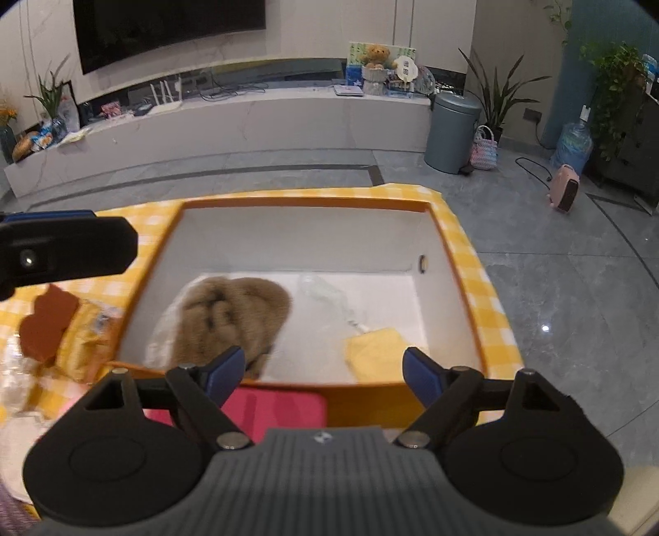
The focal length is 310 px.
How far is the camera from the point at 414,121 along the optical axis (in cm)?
144.9

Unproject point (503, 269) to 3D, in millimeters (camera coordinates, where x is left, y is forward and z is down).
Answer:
(-636, 990, -29)

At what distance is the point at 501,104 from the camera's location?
136.8 centimetres

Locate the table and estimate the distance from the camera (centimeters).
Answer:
[486,289], 39.8 centimeters

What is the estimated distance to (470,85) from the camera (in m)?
1.469

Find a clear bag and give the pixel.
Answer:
(325, 289)

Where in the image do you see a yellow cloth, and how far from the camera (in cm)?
[377, 351], 32.1 cm

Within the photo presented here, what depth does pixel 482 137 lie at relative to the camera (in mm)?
1401

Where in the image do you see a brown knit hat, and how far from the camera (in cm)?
(231, 313), 26.1 cm

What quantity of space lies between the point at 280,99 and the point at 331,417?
151.8 centimetres

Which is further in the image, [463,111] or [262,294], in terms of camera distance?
[463,111]

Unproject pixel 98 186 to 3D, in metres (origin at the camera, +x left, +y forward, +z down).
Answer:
(1.359, 1.421, -0.539)

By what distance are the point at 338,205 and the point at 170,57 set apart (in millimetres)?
1755

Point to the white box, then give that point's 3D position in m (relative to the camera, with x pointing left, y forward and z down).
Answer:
[297,243], at (0.035, 0.363, -0.039)

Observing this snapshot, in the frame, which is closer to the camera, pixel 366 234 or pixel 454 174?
pixel 366 234

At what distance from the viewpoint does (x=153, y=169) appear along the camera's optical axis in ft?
4.882

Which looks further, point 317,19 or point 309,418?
point 317,19

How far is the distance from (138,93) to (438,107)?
5.649ft

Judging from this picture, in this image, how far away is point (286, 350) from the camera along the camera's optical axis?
32.7 cm

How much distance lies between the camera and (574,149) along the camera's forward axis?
1469 mm

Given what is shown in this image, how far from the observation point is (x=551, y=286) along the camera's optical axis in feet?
3.071

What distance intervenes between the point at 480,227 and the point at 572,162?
1286 millimetres
